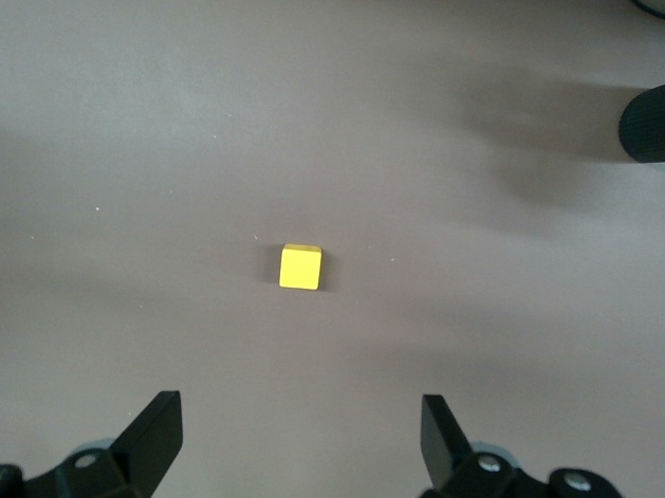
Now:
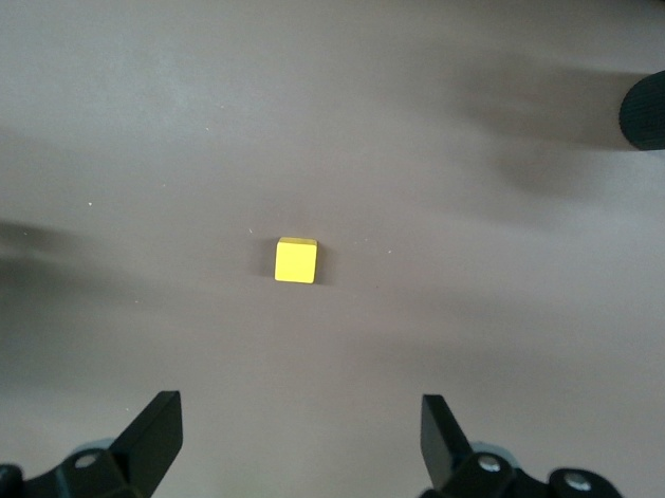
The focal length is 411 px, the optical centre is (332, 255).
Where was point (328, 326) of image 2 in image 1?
[331, 332]
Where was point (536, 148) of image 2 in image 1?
[537, 159]
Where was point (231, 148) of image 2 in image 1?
[237, 156]
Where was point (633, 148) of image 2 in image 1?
[633, 160]
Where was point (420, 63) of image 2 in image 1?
[424, 76]
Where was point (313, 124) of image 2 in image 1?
[319, 133]
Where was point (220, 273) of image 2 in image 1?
[225, 278]
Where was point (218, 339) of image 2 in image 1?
[221, 345]
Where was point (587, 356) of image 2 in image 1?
[587, 365]
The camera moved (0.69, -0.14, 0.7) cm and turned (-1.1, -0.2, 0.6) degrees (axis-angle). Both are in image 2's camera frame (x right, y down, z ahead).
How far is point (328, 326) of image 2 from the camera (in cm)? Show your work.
Same point in image 1: (331, 332)
Lens distortion: small
Without the rotation = (331, 332) rotated by (1.1, 0.2, -0.6) degrees = (333, 324)
Parallax in x = 333 - 328 = 5 px, too small to triangulate
Estimated depth ≈ 58.7 cm
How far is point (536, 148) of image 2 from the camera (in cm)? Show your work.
Same point in image 1: (537, 159)
Lens distortion: small
Without the rotation = (537, 159) rotated by (1.1, 0.2, -0.6) degrees = (539, 148)
Parallax in x = 539 - 536 = 3 px, too small to triangulate
Estimated depth ≈ 54.0 cm
